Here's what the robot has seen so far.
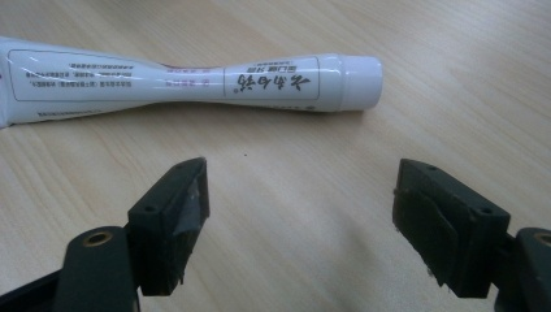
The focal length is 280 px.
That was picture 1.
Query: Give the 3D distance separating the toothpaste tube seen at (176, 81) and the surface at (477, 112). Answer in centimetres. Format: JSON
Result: {"value_cm": 16.5}
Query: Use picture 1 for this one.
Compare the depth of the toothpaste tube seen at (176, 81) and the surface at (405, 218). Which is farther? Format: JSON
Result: {"value": "toothpaste tube seen at (176, 81)"}
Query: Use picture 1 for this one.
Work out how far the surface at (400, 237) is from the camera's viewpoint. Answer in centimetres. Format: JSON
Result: {"value_cm": 12.6}
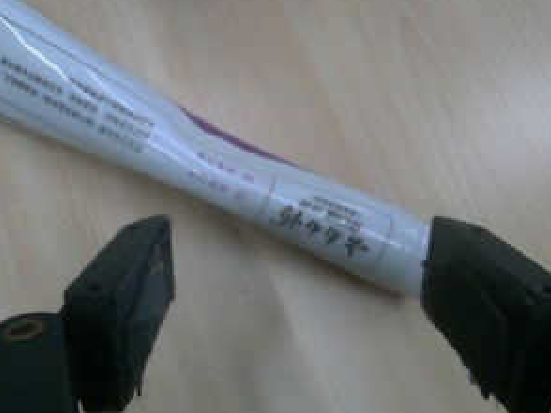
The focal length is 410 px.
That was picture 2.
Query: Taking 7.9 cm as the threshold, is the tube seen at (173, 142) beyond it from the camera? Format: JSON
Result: {"value": true}
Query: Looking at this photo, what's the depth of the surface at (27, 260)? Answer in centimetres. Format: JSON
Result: {"value_cm": 13.5}
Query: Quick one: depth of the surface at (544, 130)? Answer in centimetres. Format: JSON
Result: {"value_cm": 22.9}
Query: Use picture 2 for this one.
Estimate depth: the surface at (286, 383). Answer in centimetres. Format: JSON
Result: {"value_cm": 14.8}
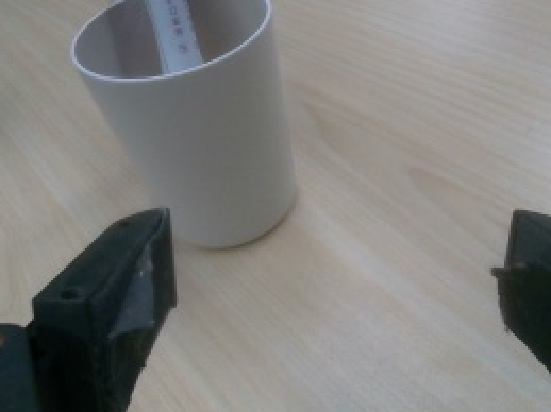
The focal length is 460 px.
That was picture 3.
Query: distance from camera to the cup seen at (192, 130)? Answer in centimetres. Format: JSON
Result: {"value_cm": 16.6}
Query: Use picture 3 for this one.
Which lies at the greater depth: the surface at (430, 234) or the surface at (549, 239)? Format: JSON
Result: {"value": "surface at (430, 234)"}
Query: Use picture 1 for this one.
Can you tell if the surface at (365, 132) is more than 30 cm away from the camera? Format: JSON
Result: {"value": false}
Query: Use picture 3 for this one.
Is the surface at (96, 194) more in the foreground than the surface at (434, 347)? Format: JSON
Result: {"value": false}
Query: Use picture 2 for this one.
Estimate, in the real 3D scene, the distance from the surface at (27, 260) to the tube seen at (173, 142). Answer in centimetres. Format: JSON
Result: {"value_cm": 6.4}
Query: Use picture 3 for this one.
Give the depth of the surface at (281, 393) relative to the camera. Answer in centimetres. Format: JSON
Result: {"value_cm": 17.2}
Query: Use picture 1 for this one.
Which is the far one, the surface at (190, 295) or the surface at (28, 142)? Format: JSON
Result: {"value": "surface at (28, 142)"}
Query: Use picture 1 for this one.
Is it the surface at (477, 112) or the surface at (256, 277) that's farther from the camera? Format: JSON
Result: {"value": "surface at (477, 112)"}
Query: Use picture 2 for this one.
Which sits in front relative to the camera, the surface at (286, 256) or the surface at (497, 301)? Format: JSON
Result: {"value": "surface at (497, 301)"}
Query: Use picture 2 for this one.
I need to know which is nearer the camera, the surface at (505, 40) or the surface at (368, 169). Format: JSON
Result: {"value": "surface at (368, 169)"}
